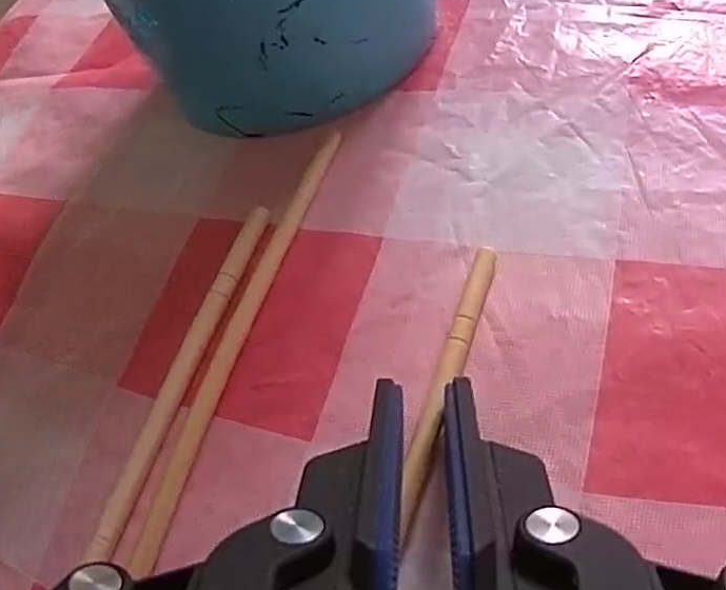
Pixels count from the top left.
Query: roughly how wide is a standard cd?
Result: about 12 cm across
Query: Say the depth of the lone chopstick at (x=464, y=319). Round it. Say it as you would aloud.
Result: fourteen centimetres
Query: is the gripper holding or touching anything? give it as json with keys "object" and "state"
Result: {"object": "wooden stick", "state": "between the open jaws, not clearly gripped yet"}
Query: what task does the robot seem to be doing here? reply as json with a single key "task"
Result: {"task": "picking up a wooden chopstick from the table"}
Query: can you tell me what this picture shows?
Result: a dark gripper with blue-lined jaws reaches over one of three light wooden sticks on a red and white checkered tablecloth, with a blue container behind them.
